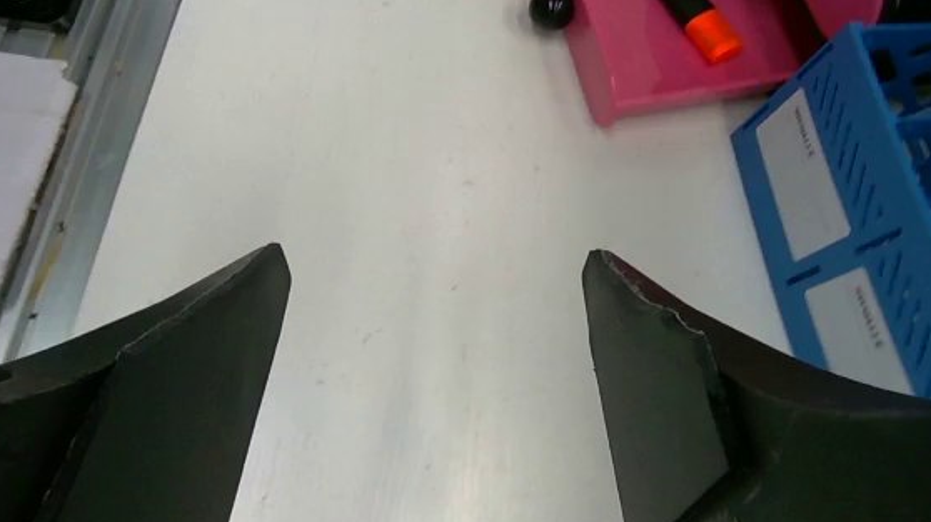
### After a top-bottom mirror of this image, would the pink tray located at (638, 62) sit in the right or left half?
right

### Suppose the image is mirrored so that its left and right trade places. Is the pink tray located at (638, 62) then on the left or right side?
left

